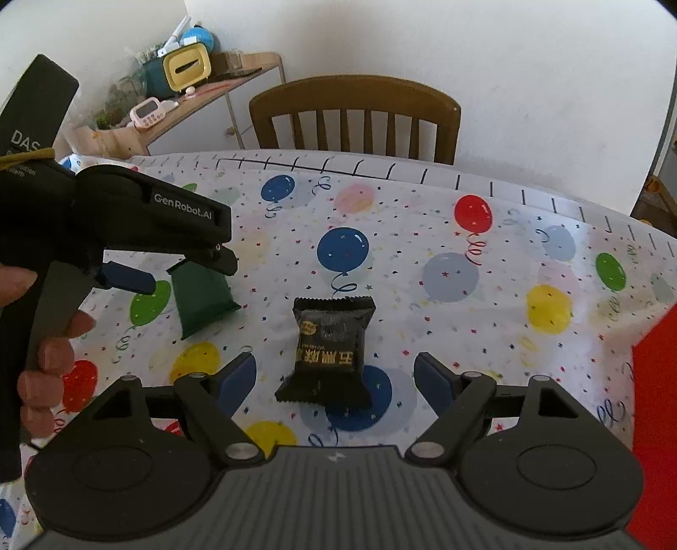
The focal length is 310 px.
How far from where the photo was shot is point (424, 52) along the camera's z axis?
69.6cm

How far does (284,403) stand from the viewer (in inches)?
7.37

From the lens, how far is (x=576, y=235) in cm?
24.6

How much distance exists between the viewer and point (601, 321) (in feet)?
0.615

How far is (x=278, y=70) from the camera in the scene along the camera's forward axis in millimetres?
846

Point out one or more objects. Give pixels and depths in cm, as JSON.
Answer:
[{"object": "wooden chair", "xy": [356, 94], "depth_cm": 56.1}, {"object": "black snack packet", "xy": [328, 351], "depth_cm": 18.1}]

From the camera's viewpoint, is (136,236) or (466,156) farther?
(466,156)

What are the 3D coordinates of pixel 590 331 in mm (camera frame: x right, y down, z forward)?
(198, 38, 185)

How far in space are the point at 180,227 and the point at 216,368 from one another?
0.113 meters

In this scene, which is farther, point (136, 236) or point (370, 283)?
point (370, 283)

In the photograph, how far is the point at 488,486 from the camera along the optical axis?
0.042 metres

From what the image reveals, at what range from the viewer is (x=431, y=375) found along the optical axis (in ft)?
0.353

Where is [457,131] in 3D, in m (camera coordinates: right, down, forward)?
(0.227, -0.280, 0.508)

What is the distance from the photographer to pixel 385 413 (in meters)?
0.177

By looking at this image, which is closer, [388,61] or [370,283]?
[370,283]

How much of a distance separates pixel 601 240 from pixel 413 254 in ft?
0.691

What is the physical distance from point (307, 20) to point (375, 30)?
0.690ft

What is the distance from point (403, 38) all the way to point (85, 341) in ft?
3.193
